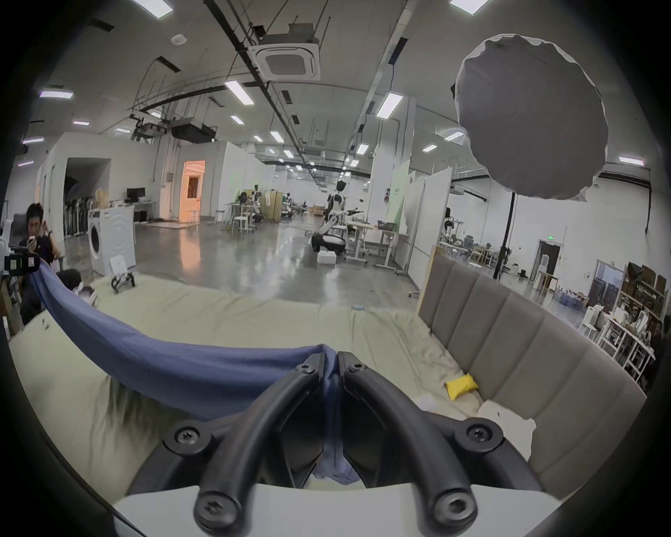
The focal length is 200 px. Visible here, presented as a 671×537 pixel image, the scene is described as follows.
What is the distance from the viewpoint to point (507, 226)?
0.929 meters

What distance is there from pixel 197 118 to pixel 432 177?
718.8 centimetres

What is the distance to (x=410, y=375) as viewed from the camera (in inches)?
22.28

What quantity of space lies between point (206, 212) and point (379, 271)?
6077 millimetres

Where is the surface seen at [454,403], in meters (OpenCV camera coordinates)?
(0.358, 0.406, 0.438)

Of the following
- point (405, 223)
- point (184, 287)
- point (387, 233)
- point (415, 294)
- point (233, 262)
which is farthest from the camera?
point (387, 233)

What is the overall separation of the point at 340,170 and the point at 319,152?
1.161m

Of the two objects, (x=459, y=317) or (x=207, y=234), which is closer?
(x=459, y=317)

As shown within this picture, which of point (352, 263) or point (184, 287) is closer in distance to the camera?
point (184, 287)

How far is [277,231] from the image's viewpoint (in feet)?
18.259

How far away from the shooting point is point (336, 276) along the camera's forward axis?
293.2 centimetres

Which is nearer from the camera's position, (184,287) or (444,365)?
(444,365)

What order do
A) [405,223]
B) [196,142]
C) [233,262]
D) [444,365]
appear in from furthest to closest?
1. [196,142]
2. [405,223]
3. [233,262]
4. [444,365]

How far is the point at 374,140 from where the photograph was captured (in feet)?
18.403

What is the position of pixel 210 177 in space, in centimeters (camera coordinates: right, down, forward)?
(-427.9, -311.5, 545.0)

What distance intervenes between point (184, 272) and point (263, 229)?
3681mm

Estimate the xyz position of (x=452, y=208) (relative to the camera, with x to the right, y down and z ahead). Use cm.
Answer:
(534.2, -275.2, 782.8)

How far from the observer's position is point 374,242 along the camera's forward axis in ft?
17.753

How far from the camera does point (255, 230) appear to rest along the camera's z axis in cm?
552.3

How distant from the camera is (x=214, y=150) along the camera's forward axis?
17.018 ft

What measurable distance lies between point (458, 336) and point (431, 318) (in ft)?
0.700

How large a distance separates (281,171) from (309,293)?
5.967 metres

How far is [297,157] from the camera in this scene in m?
6.628
